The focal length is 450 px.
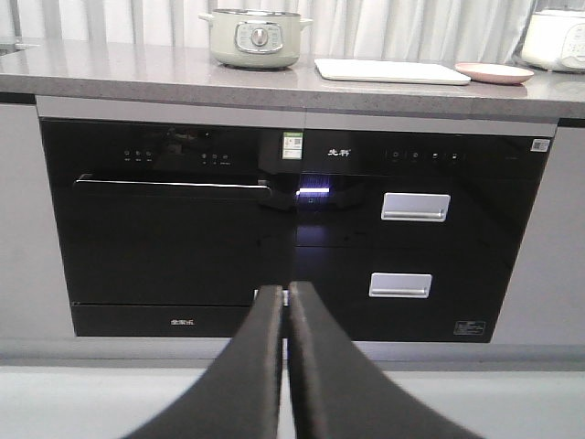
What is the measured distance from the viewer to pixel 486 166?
1.07m

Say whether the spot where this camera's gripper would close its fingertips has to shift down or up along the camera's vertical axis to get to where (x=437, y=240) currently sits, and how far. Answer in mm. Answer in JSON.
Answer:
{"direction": "down", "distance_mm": 73}

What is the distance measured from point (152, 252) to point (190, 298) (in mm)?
164

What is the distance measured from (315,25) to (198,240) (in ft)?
2.77

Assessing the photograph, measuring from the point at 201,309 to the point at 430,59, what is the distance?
1.12 metres

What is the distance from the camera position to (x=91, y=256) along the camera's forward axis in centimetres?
113.2

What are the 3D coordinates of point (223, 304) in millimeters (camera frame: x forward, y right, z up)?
(1211, -157, -277)

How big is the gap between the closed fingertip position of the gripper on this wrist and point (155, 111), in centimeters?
90.9

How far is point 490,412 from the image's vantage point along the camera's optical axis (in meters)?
1.27

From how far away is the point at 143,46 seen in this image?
4.820 feet

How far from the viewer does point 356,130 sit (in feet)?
3.30

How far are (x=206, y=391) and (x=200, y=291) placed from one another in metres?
1.16

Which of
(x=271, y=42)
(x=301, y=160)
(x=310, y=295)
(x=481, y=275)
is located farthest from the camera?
(x=481, y=275)

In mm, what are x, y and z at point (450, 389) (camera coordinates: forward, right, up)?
(1322, 485, -546)

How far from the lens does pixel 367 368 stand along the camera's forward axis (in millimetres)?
77

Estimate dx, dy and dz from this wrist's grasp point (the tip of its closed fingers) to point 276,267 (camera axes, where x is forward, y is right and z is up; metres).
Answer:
(1.048, -0.015, -0.143)

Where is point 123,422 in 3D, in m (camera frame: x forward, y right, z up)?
(1.137, -0.394, -0.554)

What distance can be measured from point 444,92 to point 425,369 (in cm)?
83.2

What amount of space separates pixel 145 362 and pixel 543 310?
114.2 centimetres

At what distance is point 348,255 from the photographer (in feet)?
3.81

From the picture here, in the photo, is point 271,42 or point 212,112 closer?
point 212,112

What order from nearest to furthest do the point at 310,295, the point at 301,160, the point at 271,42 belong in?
the point at 310,295 → the point at 301,160 → the point at 271,42

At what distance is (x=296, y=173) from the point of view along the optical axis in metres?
1.05

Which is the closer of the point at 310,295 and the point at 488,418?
the point at 310,295

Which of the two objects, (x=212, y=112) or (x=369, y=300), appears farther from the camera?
(x=369, y=300)

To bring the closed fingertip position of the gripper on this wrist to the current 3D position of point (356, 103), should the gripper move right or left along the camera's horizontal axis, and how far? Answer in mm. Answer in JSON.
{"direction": "right", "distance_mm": 159}

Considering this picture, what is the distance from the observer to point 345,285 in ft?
3.95
